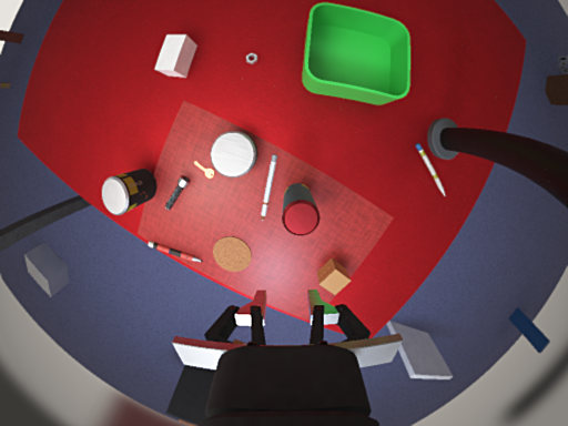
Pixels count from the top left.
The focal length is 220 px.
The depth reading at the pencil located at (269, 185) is 417 mm.
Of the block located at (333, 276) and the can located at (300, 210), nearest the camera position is the can.
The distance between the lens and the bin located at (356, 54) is 338 mm.
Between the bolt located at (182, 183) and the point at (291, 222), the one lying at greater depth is the bolt located at (182, 183).
